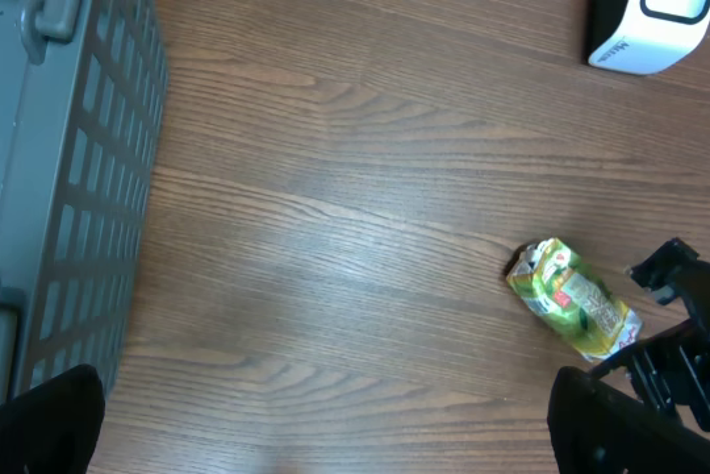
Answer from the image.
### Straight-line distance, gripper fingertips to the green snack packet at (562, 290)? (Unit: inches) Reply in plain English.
The distance separating the green snack packet at (562, 290) from the fingertips is 15.2 in.

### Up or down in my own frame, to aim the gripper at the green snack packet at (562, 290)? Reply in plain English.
In the end effector's frame, the vertical direction toward the green snack packet at (562, 290) is down.

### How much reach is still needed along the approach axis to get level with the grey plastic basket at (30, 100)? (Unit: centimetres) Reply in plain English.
The gripper's remaining advance to be level with the grey plastic basket at (30, 100) is 10.8 cm.

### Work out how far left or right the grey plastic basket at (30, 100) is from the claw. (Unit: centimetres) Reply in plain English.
The left/right displacement of the grey plastic basket at (30, 100) relative to the tool tip is 11.7 cm left.

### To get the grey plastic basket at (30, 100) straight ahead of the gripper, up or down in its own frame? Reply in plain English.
In the gripper's own frame, pointing straight at the grey plastic basket at (30, 100) requires the gripper to move up.

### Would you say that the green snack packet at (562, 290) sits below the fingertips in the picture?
No.

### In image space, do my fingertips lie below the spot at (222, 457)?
No.

